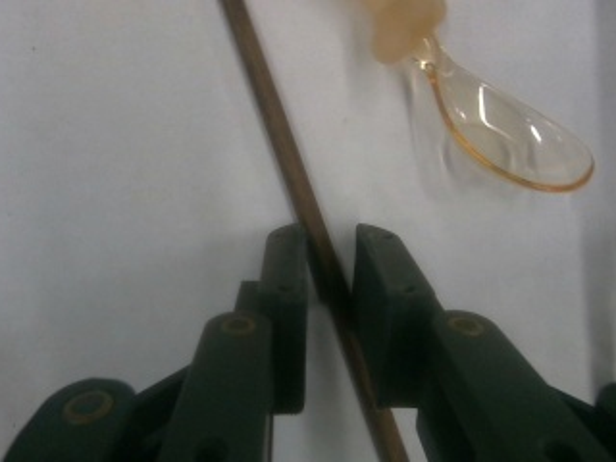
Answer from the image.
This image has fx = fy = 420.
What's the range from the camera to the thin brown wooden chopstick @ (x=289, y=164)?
0.108 m
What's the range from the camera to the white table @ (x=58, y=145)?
0.100 m
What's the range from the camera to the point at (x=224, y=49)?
0.103 m
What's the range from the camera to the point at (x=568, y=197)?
0.118 m
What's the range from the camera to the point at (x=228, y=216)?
0.107 m
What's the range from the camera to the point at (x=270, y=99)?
0.105 m
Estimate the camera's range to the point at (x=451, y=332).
0.066 m
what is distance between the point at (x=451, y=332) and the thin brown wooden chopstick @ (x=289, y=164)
0.059 m
